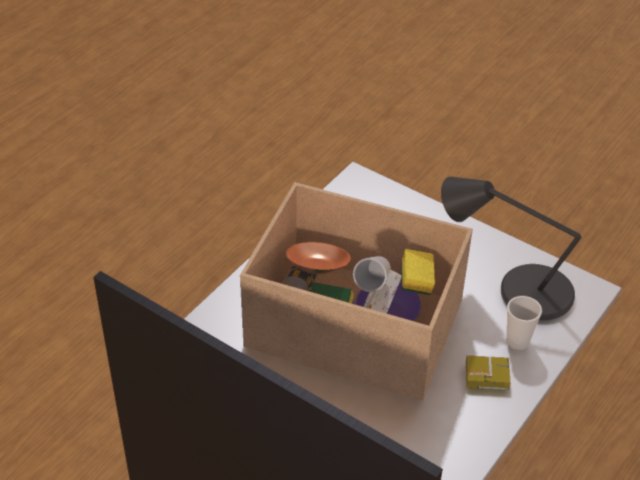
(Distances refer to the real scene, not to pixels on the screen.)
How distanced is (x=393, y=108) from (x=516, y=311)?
84.18 inches

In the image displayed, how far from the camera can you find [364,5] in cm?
497.8

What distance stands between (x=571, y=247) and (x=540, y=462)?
3.549 ft

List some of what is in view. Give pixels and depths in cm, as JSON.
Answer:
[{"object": "box", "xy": [488, 372], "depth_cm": 236.9}]

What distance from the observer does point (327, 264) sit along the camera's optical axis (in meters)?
2.45

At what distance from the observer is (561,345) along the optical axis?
8.057ft

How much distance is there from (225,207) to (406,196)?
1.37 meters

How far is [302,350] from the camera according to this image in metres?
2.38

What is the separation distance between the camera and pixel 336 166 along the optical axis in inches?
165.87

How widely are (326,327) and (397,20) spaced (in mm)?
2847

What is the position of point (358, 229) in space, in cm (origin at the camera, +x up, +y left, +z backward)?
(2.3, -8.4, -250.3)

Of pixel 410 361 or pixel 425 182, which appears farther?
pixel 425 182

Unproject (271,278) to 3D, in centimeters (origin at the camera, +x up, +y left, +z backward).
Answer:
(-8.3, 10.5, -248.2)

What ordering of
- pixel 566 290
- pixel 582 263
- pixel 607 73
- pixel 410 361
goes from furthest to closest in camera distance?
pixel 607 73 > pixel 582 263 > pixel 566 290 > pixel 410 361

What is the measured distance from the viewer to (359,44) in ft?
15.64

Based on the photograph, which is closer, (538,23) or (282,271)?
(282,271)

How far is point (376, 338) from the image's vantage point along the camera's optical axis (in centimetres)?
226.5

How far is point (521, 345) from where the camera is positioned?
243.2 centimetres
